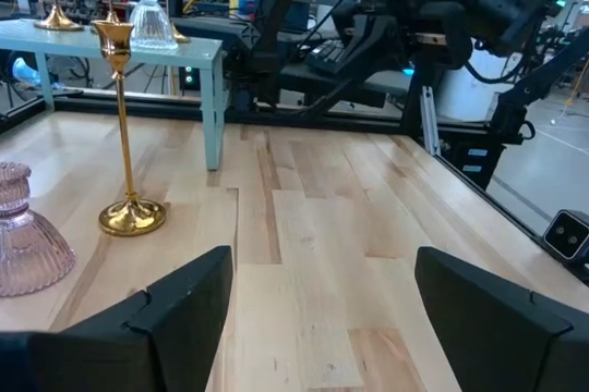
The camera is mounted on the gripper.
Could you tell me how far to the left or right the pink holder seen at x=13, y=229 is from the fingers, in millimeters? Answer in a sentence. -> I need to move sideways to line up with the pink holder seen at x=13, y=229, and the move is 226 mm to the left.
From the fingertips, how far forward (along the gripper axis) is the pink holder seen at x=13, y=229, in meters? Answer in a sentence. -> Ignoring sideways offset, the pink holder seen at x=13, y=229 is ahead of the fingertips along the gripper's axis by 0.147 m.
